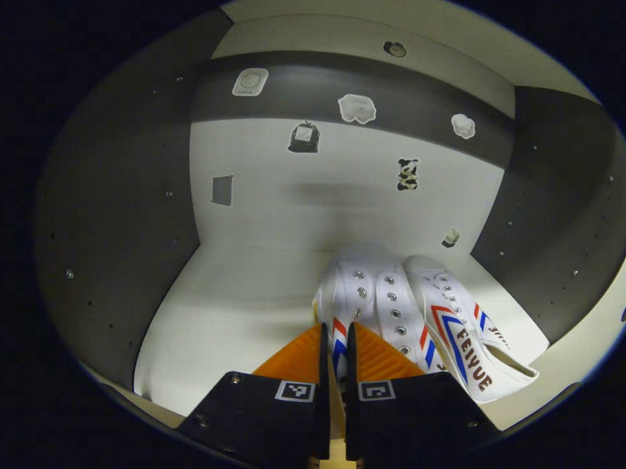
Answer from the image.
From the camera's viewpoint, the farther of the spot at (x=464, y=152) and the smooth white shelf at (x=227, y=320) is the spot at (x=464, y=152).
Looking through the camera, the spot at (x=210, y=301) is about 17.9 centimeters away.
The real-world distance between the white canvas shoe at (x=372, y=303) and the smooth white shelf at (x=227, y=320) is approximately 12.7 centimeters.
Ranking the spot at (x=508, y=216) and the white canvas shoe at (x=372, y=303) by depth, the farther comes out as the spot at (x=508, y=216).
